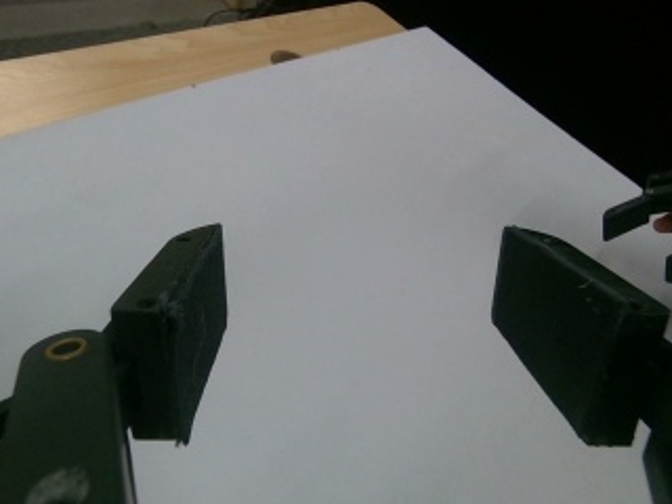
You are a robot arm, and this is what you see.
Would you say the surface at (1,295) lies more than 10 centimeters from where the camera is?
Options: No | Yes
Yes
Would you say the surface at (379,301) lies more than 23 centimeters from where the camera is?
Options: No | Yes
Yes
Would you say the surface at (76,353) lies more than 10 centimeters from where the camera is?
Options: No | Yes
No
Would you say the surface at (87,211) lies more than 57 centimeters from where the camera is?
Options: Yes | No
No
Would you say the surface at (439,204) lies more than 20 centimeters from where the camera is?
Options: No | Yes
Yes
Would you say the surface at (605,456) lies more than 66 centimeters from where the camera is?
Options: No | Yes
No
